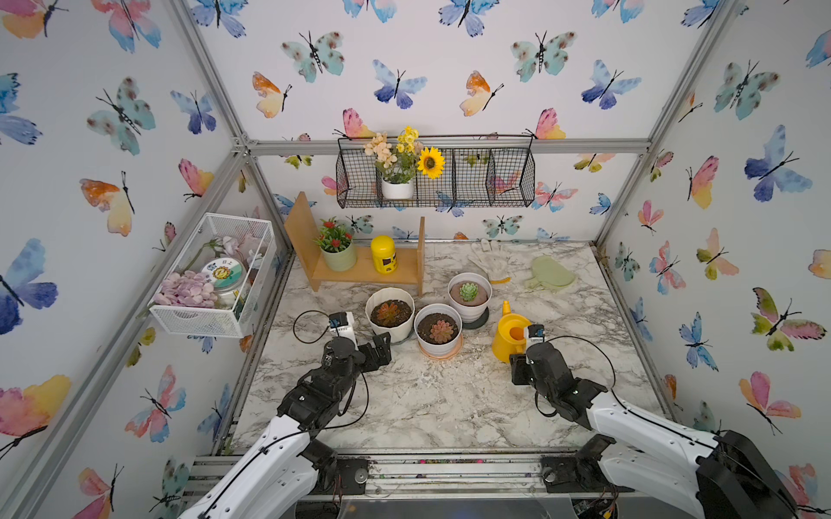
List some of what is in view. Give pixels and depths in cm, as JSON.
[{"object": "green pot red flowers", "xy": [339, 253], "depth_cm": 97.4}, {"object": "white pot artificial flowers", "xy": [399, 161], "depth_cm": 87.6}, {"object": "yellow plastic bottle", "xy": [384, 251], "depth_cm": 98.3}, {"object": "pink artificial flower bunch", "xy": [181, 288], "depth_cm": 59.5}]
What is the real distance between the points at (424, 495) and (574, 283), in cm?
78.3
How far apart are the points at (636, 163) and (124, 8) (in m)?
1.28
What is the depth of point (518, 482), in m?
0.75
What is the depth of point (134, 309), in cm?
57.7
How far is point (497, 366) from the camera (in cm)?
92.4
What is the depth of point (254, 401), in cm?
86.7
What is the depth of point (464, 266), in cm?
115.8
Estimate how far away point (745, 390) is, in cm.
68.7
